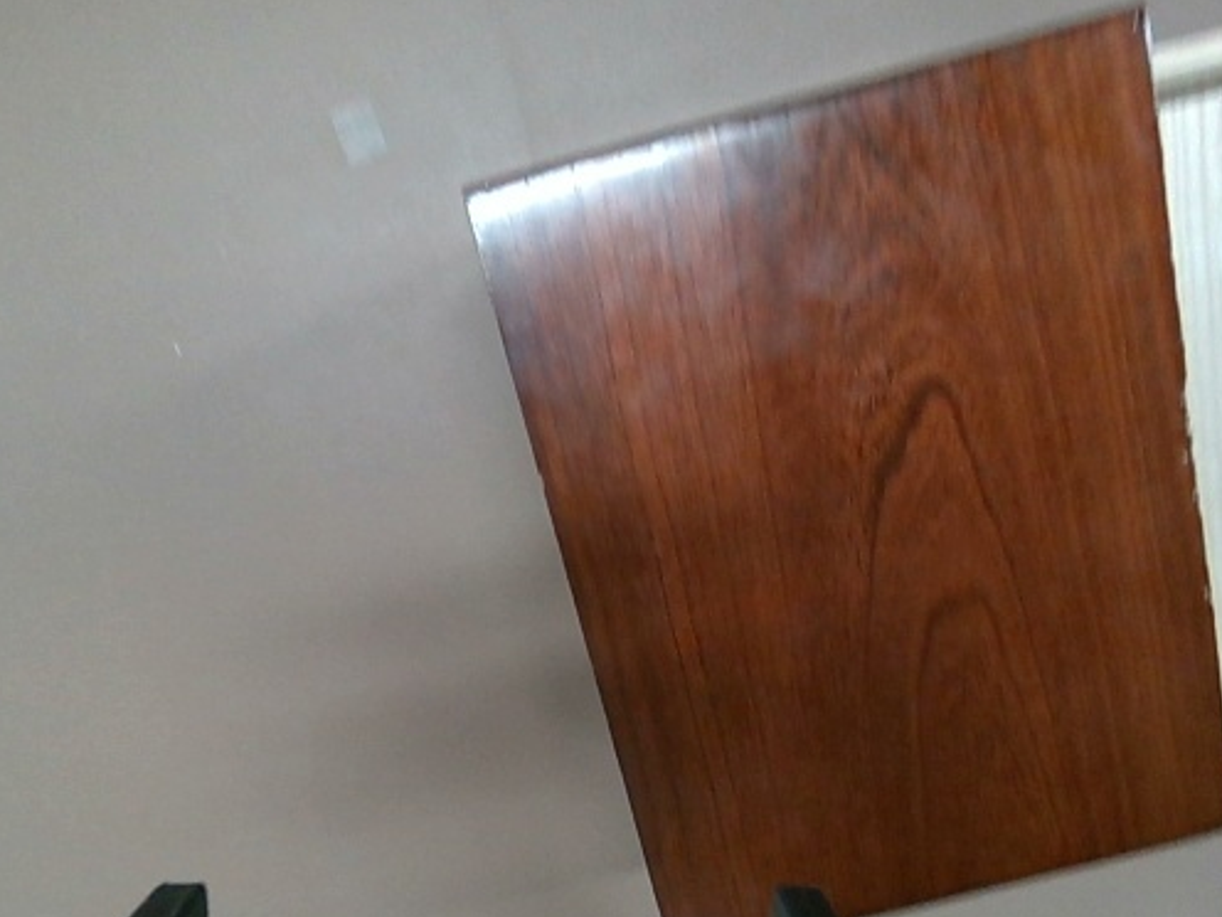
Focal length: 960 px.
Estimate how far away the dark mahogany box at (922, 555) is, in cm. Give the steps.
Actual span ≈ 34.1 cm
Endpoints: (803, 98), (1008, 880)
Span in the image = √((1008 - 803)² + (880 - 98)²) = 808 px
Distance = focal length · actual span / span in the image = 960 · 34.1 / 808 = 40.5 cm
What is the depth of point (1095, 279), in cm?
36.3
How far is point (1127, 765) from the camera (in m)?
0.411
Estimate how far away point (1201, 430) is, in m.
0.466
